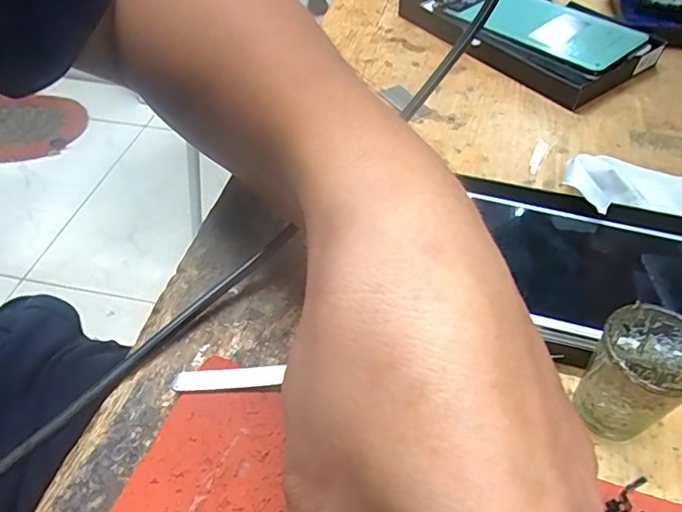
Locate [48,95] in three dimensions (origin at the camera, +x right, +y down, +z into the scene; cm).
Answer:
(-81.1, -44.0, 155.3)

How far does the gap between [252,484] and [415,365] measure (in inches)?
4.43

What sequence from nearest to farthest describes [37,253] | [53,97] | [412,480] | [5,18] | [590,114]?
[412,480] < [5,18] < [590,114] < [37,253] < [53,97]

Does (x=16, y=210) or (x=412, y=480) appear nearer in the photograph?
(x=412, y=480)

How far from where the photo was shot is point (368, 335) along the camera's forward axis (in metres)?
0.111

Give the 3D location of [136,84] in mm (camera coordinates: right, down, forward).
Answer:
(-104, -86, 284)

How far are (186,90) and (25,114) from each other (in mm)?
1565

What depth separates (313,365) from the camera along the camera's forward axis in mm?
119

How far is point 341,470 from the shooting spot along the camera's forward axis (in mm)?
117

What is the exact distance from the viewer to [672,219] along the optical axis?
0.258 m

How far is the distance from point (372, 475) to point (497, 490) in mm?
26

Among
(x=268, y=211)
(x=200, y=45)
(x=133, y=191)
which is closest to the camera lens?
(x=200, y=45)

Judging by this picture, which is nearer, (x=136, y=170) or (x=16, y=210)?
(x=16, y=210)

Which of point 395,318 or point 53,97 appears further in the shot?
point 53,97

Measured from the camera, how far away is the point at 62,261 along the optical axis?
123.2cm

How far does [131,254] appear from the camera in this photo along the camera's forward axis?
4.078 feet

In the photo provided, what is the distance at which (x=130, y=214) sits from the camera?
4.371 feet

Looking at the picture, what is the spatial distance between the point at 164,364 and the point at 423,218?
0.511 feet

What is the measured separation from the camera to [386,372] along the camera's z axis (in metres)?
0.110

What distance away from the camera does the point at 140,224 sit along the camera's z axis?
1311 millimetres

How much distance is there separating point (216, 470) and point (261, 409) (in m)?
0.028

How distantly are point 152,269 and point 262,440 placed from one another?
3.592 ft

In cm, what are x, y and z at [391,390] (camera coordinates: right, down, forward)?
(1.1, 2.8, 10.9)
